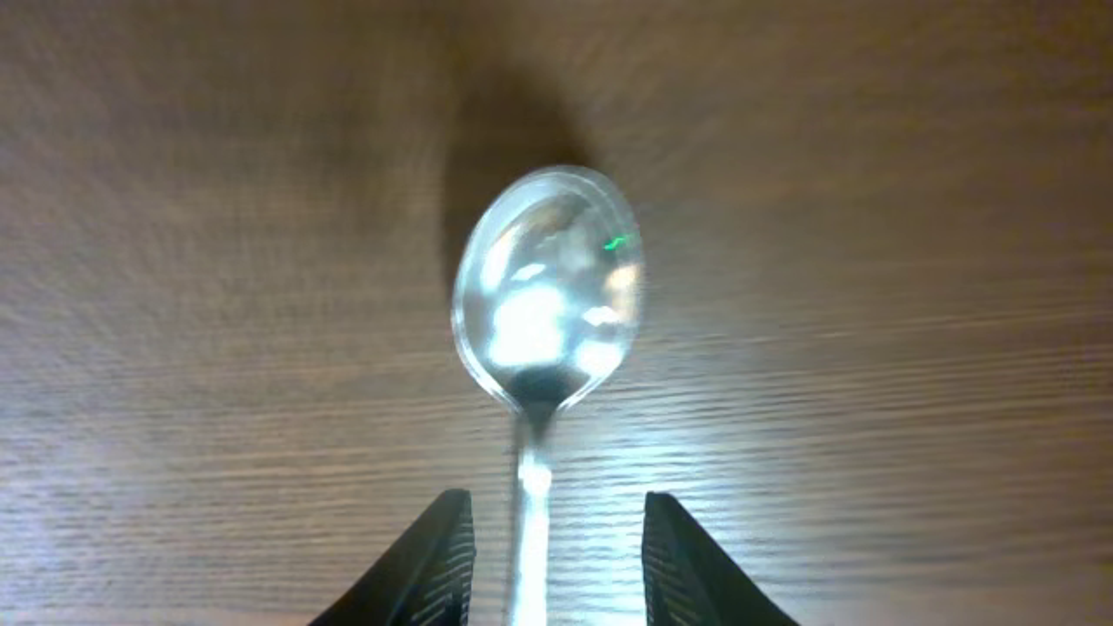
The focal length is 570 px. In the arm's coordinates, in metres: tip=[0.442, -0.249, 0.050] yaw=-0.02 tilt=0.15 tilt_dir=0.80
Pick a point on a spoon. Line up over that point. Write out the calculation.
Spoon: at (546, 294)
Spot straight below the gripper: (532, 392)
Error right in the picture ≈ 0.003 m
Error up in the picture ≈ 0.026 m
Picture right, in the arm's axes = (cos(yaw), sin(yaw)) = (cos(-0.02), sin(-0.02)) = (1.000, -0.020)
Picture up, in the arm's axes = (-sin(yaw), cos(yaw)) = (0.020, 1.000)
Move = error right × picture right + error up × picture up = 0.003 × (1.000, -0.020) + 0.026 × (0.020, 1.000) = (0.004, 0.026) m
Target = tip + move = (0.442, -0.249) + (0.004, 0.026) = (0.446, -0.223) m
Distance to move = √(0.004² + 0.026²) = 0.026 m
Already lined up (within 0.02 m)? 0.026 ≥ 0.02, so no
